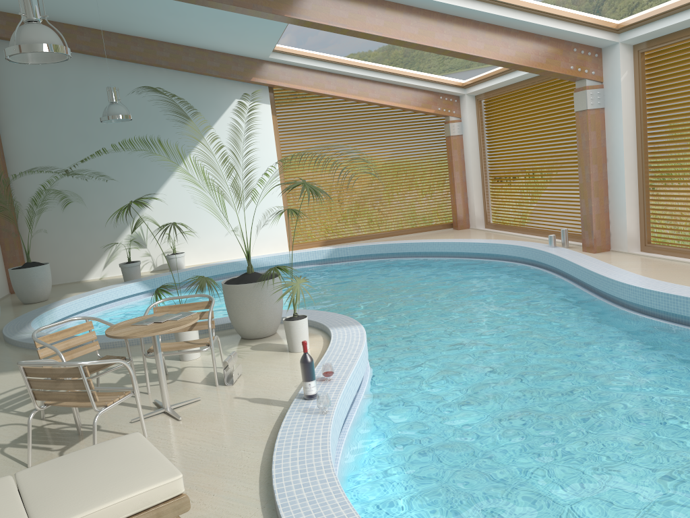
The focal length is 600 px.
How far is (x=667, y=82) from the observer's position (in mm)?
8426

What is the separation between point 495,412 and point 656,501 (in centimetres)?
146

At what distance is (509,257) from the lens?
10848 mm

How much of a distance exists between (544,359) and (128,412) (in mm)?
3738

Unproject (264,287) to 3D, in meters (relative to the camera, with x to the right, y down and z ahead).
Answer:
(-0.86, 0.31, 6.37)

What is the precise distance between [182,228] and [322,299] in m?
4.88

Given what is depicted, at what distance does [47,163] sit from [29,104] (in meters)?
1.19

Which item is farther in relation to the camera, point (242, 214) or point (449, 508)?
point (242, 214)

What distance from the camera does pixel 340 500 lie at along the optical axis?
303 centimetres

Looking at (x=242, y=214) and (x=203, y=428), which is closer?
(x=203, y=428)

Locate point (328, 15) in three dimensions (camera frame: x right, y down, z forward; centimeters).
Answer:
(-22, -320, 787)

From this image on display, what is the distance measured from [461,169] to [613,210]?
514cm

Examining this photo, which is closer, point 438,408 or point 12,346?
point 438,408

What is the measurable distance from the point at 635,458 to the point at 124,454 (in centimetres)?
304

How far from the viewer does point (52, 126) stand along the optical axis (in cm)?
1203

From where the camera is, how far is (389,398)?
5149mm

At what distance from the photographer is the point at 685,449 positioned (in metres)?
3.79

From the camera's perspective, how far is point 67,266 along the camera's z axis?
12410 millimetres

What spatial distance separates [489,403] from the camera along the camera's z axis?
190 inches

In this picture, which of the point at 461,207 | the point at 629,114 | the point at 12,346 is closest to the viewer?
the point at 12,346

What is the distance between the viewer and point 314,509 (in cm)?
297

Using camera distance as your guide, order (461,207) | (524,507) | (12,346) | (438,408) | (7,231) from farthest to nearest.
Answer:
1. (461,207)
2. (7,231)
3. (12,346)
4. (438,408)
5. (524,507)

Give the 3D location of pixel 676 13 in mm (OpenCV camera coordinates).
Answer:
(4153, -3072, 7494)
